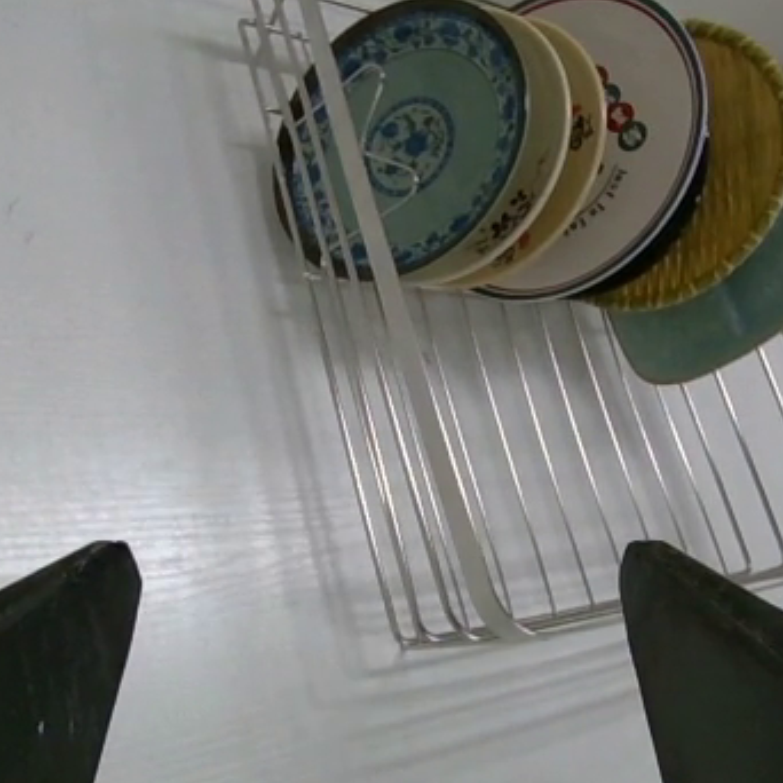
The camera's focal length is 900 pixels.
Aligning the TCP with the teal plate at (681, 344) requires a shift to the right.
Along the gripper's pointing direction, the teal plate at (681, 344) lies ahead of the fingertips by thirty-two centimetres.
